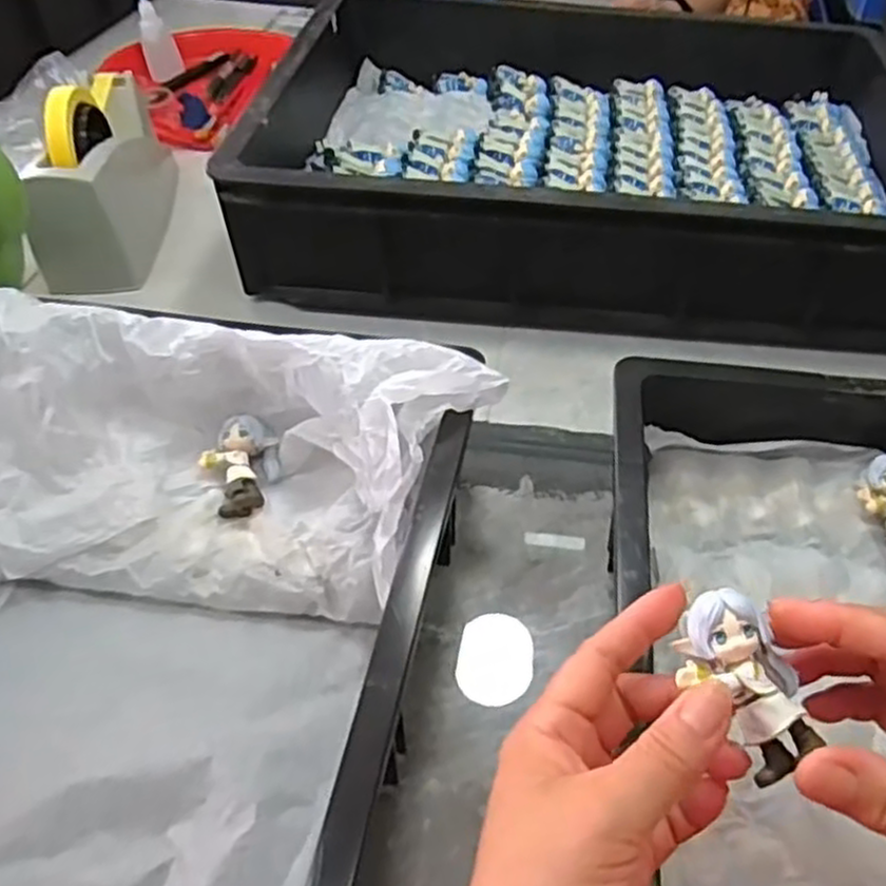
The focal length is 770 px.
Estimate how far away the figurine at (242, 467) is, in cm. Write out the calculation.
Edges: (238, 415), (238, 518)
Actual span ≈ 6.2 cm
Span in pixels = 518 - 415 = 103 px
Depth = focal length * actual span / span in pixels = 770 * 6.2 / 103 = 46.3 cm
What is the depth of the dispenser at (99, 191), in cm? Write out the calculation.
Edges: (100, 72), (100, 294)
Actual span ≈ 19.5 cm
Span in pixels = 294 - 72 = 222 px
Depth = focal length * actual span / span in pixels = 770 * 19.5 / 222 = 67.6 cm
